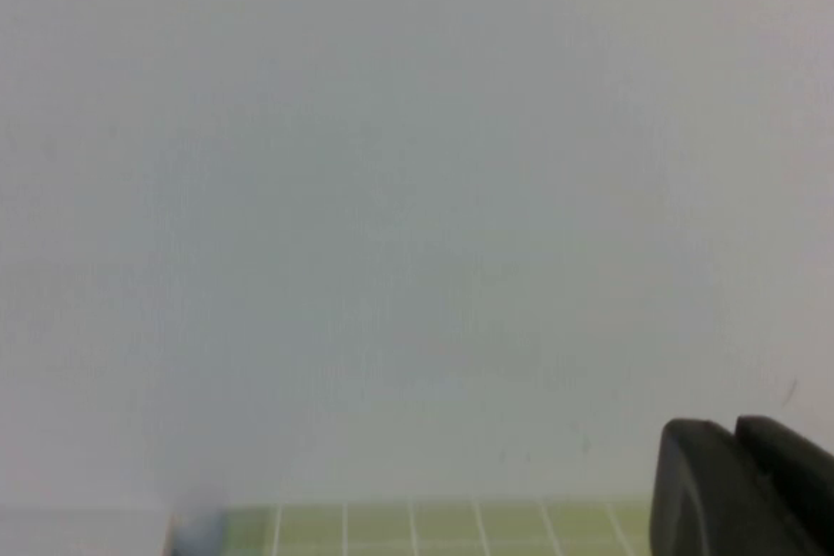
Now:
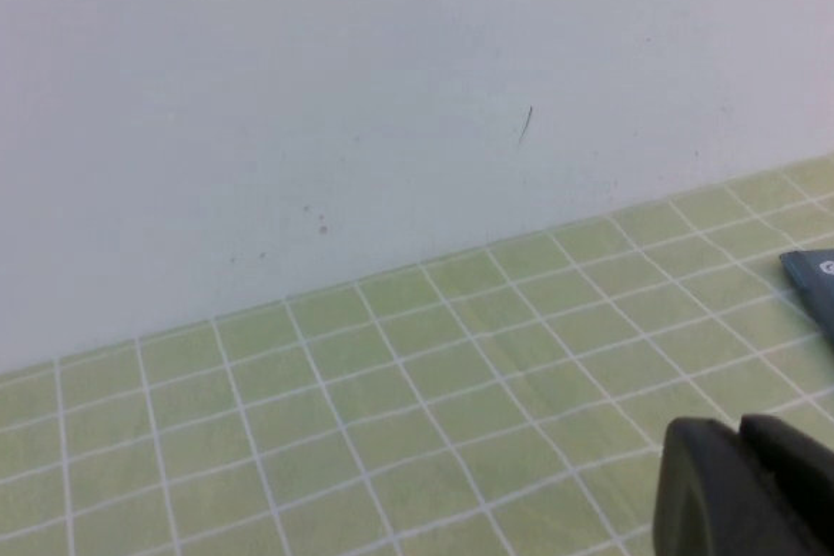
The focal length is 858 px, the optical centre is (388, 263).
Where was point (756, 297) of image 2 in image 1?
out of view
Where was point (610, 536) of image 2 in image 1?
out of view
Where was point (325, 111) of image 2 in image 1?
[611, 340]
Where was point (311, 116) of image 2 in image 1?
[598, 341]
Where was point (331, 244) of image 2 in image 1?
[592, 458]
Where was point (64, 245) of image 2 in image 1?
[381, 406]
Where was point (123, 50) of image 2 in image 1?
[467, 265]
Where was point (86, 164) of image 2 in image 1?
[416, 345]
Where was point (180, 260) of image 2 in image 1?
[463, 440]
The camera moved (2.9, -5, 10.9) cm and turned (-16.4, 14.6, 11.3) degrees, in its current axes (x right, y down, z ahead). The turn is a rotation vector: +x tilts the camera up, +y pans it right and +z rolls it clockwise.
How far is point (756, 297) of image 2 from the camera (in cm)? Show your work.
Same point in image 1: out of view, so can't triangulate
Depth ≈ 57.9 cm
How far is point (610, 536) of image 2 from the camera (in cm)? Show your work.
Same point in image 1: out of view, so can't triangulate
Depth ≈ 42.7 cm
